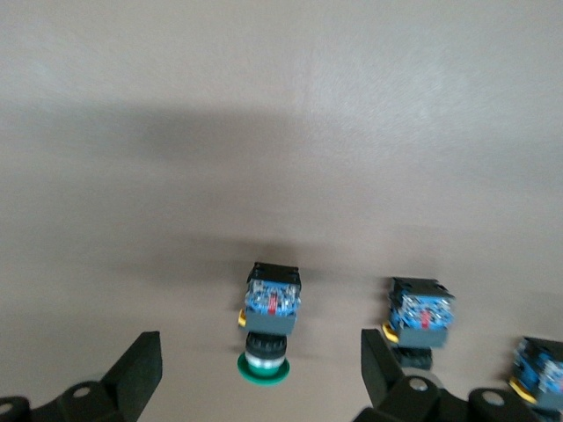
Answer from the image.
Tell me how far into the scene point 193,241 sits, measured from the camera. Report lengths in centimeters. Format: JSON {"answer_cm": 23.9}
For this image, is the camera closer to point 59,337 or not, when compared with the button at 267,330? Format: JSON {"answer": false}
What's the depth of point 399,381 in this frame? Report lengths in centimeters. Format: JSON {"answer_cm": 11.2}
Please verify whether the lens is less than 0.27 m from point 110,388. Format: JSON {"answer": true}
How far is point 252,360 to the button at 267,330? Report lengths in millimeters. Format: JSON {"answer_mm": 29}
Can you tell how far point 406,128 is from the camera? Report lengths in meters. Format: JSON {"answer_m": 0.213}
